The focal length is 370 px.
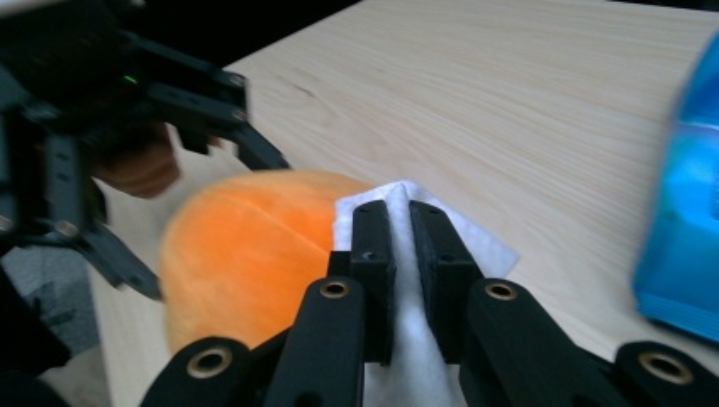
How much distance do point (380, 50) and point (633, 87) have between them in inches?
10.87

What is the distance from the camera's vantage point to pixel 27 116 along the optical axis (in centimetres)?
15.8

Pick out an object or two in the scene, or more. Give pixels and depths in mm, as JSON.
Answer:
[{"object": "white wipe", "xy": [407, 297], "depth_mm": 84}]

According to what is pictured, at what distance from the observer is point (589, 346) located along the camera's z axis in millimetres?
178

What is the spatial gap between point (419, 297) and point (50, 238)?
0.154 meters

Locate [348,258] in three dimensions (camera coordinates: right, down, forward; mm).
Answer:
(-3, 13, 87)

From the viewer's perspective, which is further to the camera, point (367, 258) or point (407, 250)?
point (407, 250)

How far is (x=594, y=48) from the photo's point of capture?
365 mm

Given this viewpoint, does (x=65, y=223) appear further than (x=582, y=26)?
No

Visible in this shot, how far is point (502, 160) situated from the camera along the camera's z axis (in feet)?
0.924

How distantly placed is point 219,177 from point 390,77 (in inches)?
8.37

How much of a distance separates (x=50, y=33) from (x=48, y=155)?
5.0 centimetres

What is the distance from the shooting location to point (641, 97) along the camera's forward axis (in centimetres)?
29.8

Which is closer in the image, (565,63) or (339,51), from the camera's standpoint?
(565,63)

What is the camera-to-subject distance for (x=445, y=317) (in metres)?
0.077

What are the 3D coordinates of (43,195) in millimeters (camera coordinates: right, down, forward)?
(-135, -3, 157)

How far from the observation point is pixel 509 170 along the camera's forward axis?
273 mm

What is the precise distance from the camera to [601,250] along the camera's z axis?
8.36 inches
